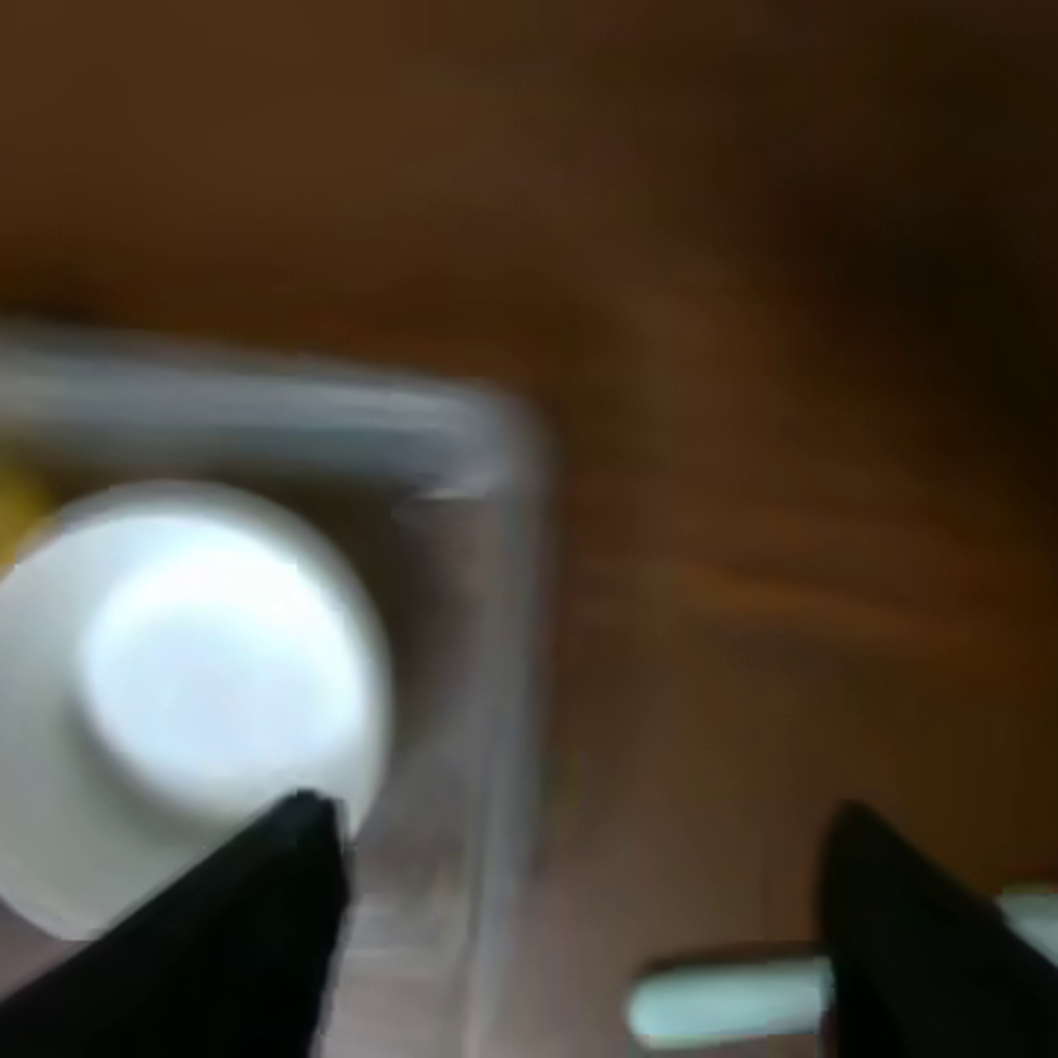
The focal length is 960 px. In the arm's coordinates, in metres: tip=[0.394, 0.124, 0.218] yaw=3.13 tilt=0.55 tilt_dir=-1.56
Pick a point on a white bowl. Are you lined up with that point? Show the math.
White bowl: at (163, 692)
Going straight down, the gripper lands at: (581, 713)
Offset right in the picture ≈ -0.132 m
Offset up in the picture ≈ 0.007 m
Picture right, in the arm's axes = (cos(yaw), sin(yaw)) = (cos(3.13), sin(3.13)) = (-1.000, 0.012)
Picture up, in the arm's axes = (-sin(yaw), cos(yaw)) = (-0.012, -1.000)
Move = offset right * picture right + offset up * picture up = -0.132 * (-1.000, 0.012) + 0.007 * (-0.012, -1.000) = (0.132, -0.009) m
Target = tip + move = (0.394, 0.124) + (0.132, -0.009) = (0.526, 0.115) m
Distance to move = sqrt(0.132^2 + (-0.009)^2) = 0.132 m
Lined up (within 0.02 m)? 0.132 >= 0.02, so no
